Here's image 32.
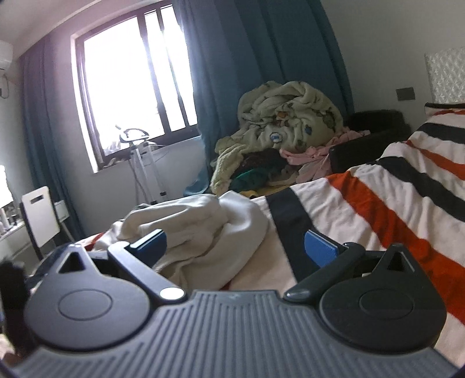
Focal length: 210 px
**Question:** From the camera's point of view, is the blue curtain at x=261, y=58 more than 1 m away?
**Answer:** yes

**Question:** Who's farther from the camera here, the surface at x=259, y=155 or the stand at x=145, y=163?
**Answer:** the stand at x=145, y=163

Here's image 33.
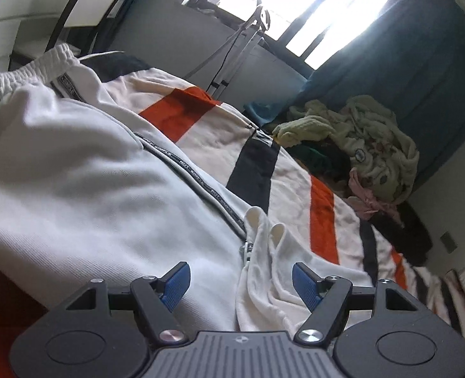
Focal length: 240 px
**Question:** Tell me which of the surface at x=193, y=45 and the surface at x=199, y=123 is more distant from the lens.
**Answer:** the surface at x=193, y=45

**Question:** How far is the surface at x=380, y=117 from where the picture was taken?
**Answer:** 1.2 m

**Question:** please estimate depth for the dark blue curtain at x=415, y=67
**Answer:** 1.1 m

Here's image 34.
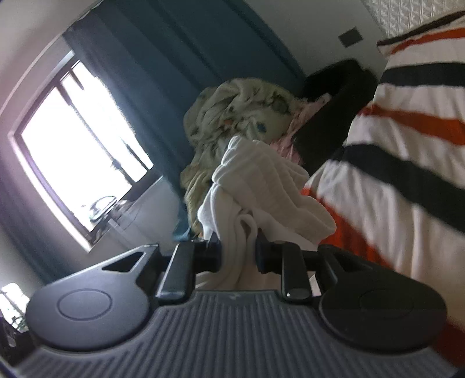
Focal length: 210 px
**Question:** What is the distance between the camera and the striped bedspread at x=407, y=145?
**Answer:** 0.4 m

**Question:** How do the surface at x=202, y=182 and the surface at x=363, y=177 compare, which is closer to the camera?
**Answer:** the surface at x=363, y=177

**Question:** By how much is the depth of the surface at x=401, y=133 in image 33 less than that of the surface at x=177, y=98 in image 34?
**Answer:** 0.3 m

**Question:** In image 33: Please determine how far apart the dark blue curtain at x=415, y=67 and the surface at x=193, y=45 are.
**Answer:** 1.5 m

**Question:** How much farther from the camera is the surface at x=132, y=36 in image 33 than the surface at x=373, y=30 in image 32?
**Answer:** 0.3 m

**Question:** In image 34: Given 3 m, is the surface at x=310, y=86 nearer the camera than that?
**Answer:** yes

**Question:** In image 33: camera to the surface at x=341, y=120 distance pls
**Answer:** 1.3 m

